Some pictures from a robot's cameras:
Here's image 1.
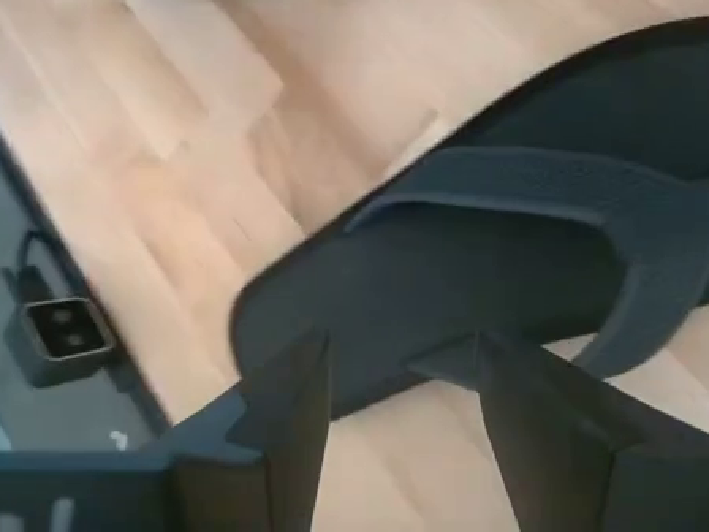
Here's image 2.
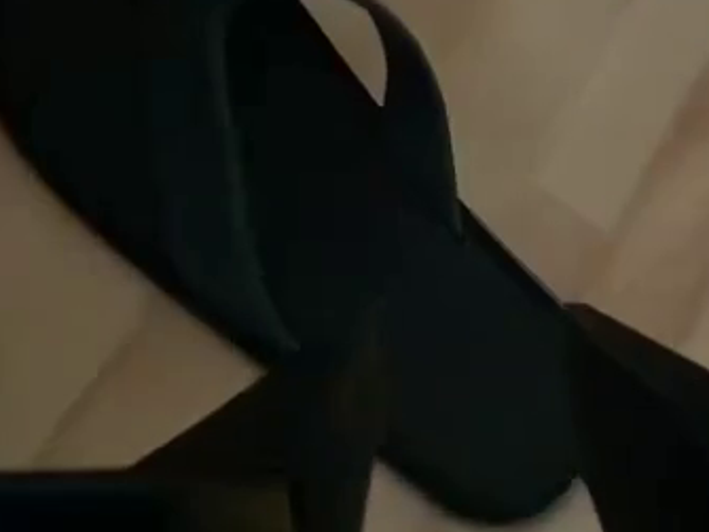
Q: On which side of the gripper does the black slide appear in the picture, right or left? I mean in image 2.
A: left
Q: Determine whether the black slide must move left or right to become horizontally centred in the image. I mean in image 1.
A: left
